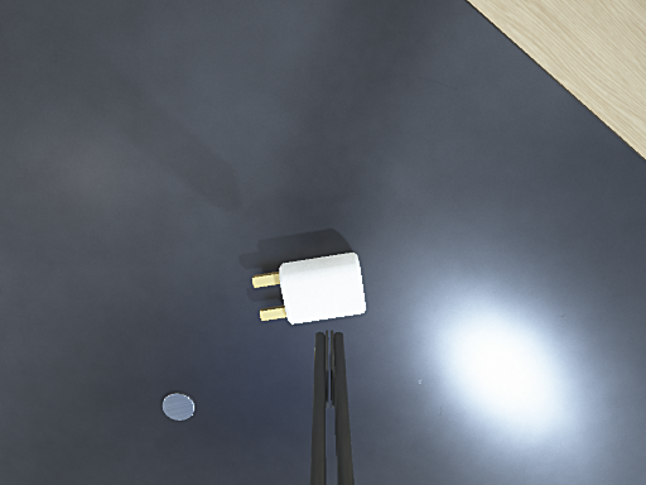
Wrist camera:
<question>distance from camera to the coin at <178, 406>, in metres?</question>
<answer>0.252m.</answer>
<question>Quick sanity check: the charger at <316, 288> more than 0.45m out from the camera? Reply YES or NO.</question>
<answer>NO.</answer>
<question>the spot at pixel <141, 111> vs the spot at pixel <375, 378>, which is further away</question>
<answer>The spot at pixel <375, 378>.</answer>
<question>From the camera's point of view, which is nearer: the spot at pixel <531, 355> or the spot at pixel <260, 19>?</question>
<answer>The spot at pixel <260, 19>.</answer>
<question>Compute the depth of the spot at pixel <246, 214> in camera coordinates. Measure in metres.</question>
<answer>0.217m.</answer>
<question>Depth to the spot at pixel <59, 211>, please. Measure in metres.</question>
<answer>0.214m.</answer>
<question>Give me the range from the camera to the spot at pixel <148, 201>. Measure in metres.</question>
<answer>0.213m.</answer>
